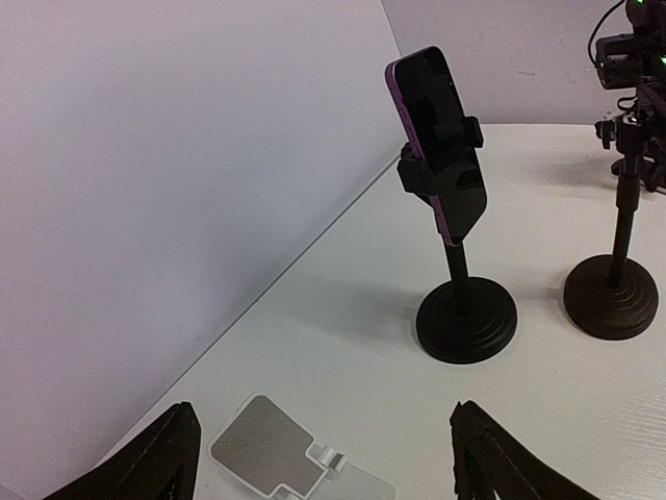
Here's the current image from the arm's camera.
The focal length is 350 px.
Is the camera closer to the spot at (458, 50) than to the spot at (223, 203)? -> no
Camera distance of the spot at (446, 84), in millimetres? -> 238 millimetres
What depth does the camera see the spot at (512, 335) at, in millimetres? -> 318 millimetres
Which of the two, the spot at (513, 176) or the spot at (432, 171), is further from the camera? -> the spot at (513, 176)
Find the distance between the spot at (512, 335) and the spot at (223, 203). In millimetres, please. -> 421 millimetres
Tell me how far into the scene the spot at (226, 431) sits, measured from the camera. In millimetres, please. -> 216 millimetres
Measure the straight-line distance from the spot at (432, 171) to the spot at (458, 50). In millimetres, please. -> 660 millimetres
